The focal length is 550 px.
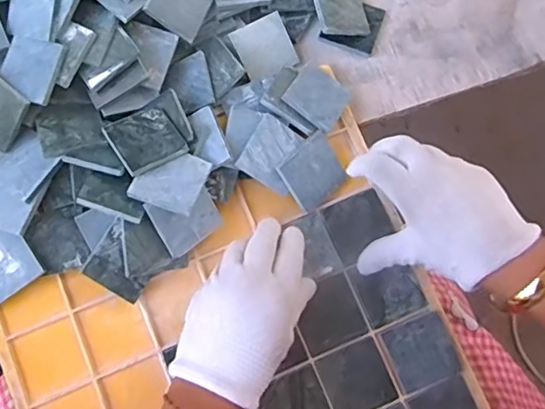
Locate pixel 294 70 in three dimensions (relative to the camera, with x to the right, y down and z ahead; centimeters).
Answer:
(1.7, -11.3, 45.8)

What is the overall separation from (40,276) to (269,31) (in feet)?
0.893

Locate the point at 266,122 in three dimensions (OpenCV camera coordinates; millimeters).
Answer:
(-6, -65, 429)

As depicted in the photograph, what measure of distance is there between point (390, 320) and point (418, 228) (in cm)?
8.9

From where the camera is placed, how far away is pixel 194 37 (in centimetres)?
44.6

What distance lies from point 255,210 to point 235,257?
0.237 feet

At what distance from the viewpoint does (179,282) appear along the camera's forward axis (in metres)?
0.438

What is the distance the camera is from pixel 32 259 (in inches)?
16.42

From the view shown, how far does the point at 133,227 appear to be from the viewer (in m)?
0.408

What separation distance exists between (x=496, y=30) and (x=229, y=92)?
0.806 feet

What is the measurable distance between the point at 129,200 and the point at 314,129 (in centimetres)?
15.4

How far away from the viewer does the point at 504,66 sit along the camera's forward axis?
490 millimetres

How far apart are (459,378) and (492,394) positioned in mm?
40

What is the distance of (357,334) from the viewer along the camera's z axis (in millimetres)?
446

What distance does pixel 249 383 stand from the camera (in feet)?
1.201

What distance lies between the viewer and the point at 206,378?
364 millimetres

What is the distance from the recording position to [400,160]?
407mm

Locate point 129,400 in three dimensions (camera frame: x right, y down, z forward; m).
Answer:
(-0.110, 0.147, 0.426)
